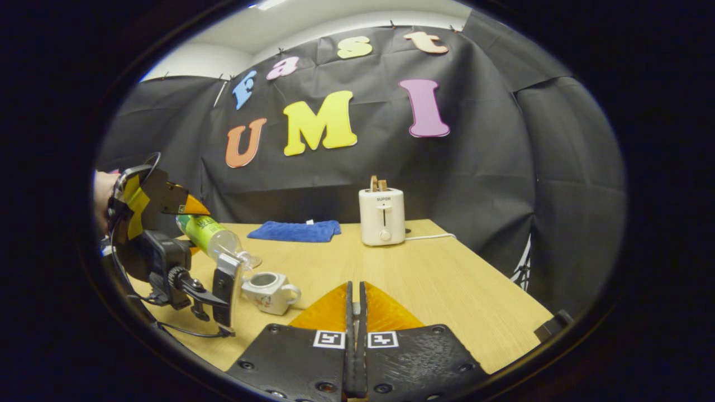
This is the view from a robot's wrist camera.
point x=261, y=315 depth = 0.19 m
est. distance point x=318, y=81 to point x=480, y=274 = 1.05 m
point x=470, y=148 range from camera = 0.55 m
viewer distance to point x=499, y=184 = 0.52 m
